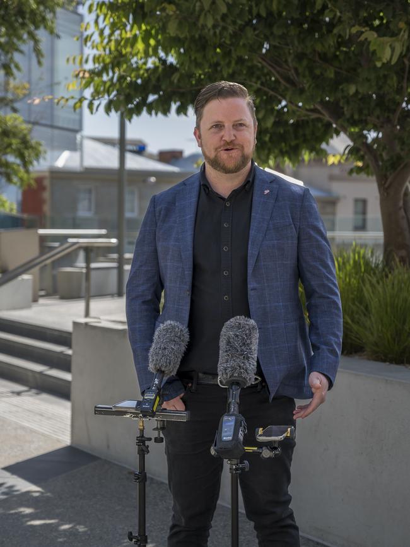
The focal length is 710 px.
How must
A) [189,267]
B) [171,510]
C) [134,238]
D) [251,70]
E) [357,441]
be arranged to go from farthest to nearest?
[134,238] → [251,70] → [171,510] → [357,441] → [189,267]

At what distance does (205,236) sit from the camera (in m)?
2.59

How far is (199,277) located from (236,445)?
2.63 feet

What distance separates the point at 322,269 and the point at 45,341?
275 inches

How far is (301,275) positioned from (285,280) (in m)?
0.09

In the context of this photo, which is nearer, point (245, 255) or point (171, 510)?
point (245, 255)

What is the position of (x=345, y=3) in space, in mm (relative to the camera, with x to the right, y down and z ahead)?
(898, -1720, 4523)

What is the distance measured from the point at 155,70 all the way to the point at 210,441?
4.06 m

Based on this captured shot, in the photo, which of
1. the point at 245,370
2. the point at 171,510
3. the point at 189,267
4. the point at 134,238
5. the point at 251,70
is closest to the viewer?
the point at 245,370

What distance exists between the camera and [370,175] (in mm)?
6871

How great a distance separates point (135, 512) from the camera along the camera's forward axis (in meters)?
4.32

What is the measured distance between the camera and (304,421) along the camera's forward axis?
156 inches

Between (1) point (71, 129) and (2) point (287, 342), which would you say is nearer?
(2) point (287, 342)

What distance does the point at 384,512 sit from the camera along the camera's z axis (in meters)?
3.57

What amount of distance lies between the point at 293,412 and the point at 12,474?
3115mm

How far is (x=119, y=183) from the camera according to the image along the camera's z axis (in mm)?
11250

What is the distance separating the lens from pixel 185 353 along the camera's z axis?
256cm

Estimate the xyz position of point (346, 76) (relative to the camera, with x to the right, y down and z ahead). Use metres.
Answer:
(1.07, -1.49, 5.34)

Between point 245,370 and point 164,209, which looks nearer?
point 245,370

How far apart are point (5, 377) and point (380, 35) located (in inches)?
230

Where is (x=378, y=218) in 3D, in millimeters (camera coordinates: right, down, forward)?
(6234, -1969, 25469)

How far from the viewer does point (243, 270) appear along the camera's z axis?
8.29 ft

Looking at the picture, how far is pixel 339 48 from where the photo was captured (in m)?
5.48
